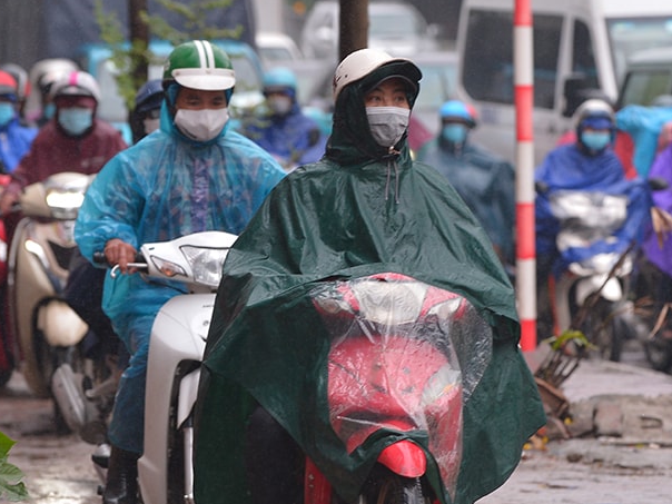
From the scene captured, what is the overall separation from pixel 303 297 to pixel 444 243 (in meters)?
0.75

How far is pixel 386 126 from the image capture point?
1272 cm

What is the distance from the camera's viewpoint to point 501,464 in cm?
1217

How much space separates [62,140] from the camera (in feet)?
81.0

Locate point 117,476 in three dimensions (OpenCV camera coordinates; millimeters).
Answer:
(-806, 829, 16568)

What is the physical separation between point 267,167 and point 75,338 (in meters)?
6.75

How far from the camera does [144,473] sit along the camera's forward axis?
52.4 ft

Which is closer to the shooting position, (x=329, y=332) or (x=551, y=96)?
(x=329, y=332)

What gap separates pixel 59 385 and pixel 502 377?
9970 mm

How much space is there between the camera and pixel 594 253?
102 feet

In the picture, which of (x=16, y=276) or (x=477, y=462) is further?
(x=16, y=276)

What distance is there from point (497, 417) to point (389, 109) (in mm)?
1026

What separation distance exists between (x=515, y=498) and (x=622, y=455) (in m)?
2.52

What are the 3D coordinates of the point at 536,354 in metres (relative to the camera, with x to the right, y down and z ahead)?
(1.09, 0.56, 24.37)

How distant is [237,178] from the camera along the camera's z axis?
16324 millimetres

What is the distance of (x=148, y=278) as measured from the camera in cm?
1618

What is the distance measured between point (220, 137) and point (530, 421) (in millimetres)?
4171

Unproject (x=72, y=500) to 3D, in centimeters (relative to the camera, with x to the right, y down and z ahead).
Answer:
(-116, 110, 1987)

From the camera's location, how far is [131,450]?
16349 mm

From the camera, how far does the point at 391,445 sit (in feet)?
37.7

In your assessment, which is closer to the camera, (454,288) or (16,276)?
(454,288)

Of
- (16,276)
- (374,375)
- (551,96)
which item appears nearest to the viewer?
(374,375)

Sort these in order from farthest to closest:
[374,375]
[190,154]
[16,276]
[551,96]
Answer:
[551,96], [16,276], [190,154], [374,375]
